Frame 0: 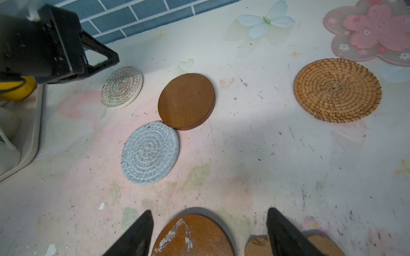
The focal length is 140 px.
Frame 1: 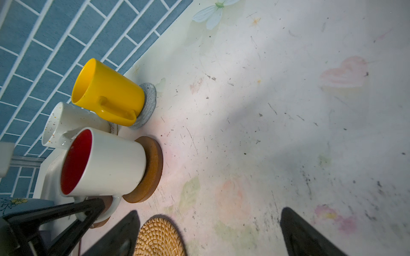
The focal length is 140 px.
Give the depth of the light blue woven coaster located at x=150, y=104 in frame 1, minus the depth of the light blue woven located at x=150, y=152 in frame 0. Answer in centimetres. 5.3 centimeters
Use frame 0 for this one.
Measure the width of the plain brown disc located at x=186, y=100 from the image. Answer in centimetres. about 11.0 centimeters
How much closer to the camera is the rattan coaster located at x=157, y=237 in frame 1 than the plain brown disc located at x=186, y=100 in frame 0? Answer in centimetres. 5.7 centimeters
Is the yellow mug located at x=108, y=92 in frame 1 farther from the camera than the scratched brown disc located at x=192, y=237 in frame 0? yes
